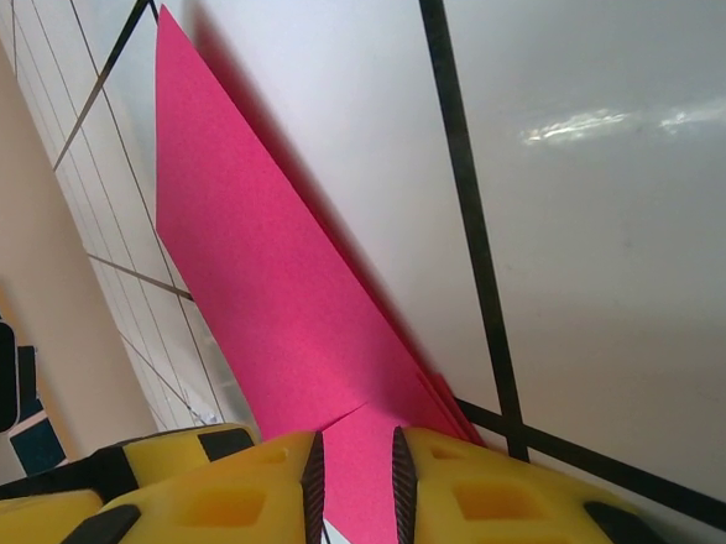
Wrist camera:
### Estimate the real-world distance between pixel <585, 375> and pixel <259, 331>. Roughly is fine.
9 centimetres

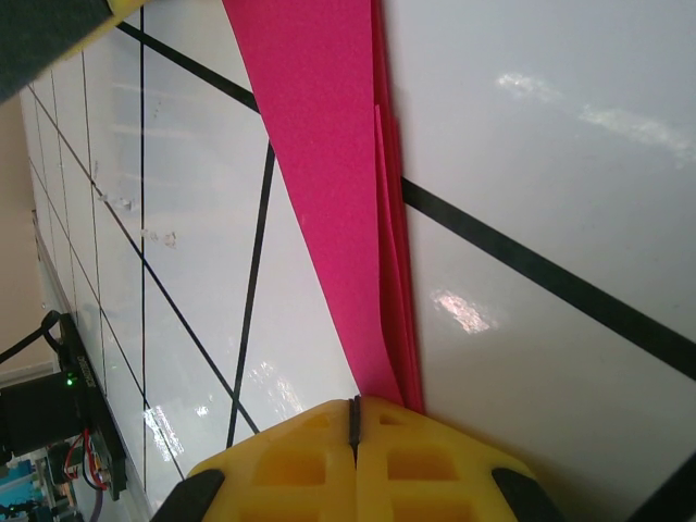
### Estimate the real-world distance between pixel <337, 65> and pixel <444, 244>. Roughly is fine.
4 centimetres

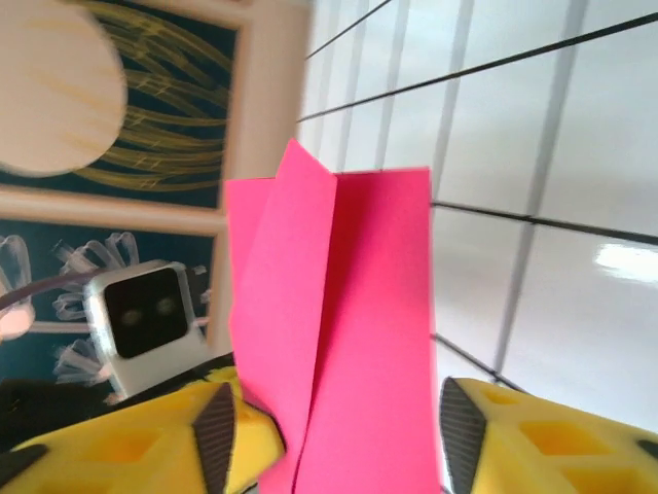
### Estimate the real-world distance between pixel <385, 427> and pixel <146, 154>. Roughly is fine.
65 centimetres

